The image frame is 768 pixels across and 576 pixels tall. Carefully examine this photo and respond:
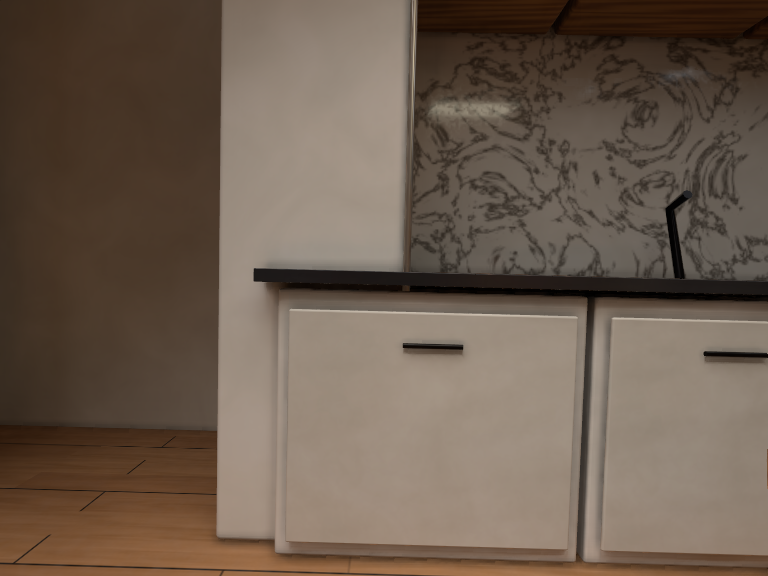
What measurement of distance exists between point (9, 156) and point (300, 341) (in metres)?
2.20

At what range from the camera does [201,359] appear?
2327 mm

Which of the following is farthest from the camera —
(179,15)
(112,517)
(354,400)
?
(179,15)

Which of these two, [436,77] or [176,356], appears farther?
[176,356]

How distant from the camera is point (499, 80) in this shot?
187.5 centimetres

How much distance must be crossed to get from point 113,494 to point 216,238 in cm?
125.4

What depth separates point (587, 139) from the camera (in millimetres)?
1883

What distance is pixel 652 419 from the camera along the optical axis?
1288 mm

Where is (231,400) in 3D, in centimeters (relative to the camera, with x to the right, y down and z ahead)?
(-49.3, 36.4, 138.2)

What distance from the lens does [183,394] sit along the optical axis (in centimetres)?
233.6

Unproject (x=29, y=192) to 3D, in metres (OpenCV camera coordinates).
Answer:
(-1.905, -0.513, 2.297)

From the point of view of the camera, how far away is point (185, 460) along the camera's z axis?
1980 mm

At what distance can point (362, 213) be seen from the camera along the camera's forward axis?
4.446ft

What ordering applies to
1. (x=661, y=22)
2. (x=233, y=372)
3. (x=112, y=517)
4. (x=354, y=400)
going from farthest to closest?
(x=661, y=22), (x=112, y=517), (x=233, y=372), (x=354, y=400)

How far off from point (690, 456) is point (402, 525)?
896 millimetres

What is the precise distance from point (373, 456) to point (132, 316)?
1718 millimetres

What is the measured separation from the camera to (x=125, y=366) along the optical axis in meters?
2.33

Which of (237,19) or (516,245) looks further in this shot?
(516,245)

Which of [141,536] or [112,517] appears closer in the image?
[141,536]

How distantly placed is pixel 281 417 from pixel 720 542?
139.3cm

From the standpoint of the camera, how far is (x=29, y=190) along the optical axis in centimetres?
229.6

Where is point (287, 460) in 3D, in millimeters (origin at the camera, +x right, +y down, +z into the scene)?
(-294, 525, 1301)

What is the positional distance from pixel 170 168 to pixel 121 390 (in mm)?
1236
